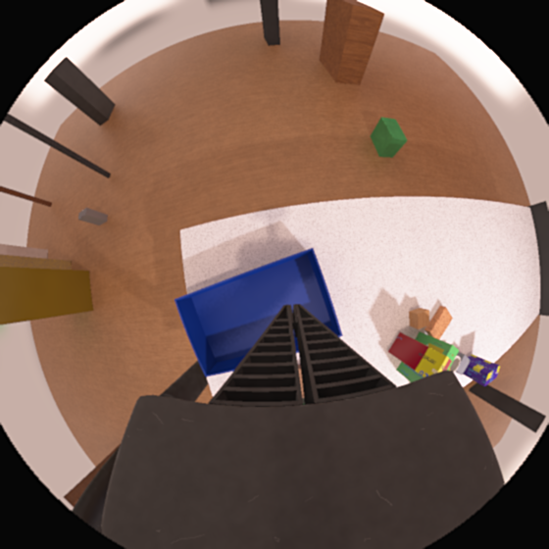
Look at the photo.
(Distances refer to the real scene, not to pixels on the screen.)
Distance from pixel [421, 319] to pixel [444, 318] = 10.1 cm
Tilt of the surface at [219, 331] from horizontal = 0 degrees
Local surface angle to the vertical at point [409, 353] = 13 degrees
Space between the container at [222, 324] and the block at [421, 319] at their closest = 19.7 cm
